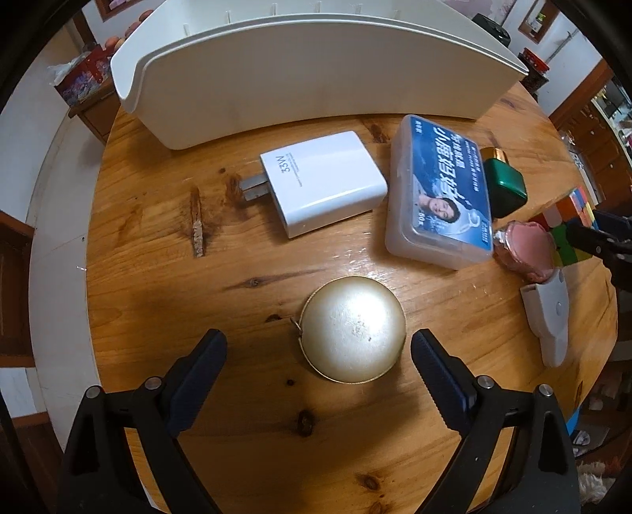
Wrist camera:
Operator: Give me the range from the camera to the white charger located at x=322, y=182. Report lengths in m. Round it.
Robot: 0.11 meters.
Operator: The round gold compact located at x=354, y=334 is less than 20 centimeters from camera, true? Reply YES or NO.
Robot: YES.
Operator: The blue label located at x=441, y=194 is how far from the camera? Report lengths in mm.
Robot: Close to 107 millimeters.
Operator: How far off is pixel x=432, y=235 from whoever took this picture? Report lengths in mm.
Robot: I'd say 103 millimeters.
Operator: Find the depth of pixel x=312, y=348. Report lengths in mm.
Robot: The depth is 105 millimeters.
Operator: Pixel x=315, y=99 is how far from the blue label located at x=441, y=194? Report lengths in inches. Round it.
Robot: My estimate is 4 inches.
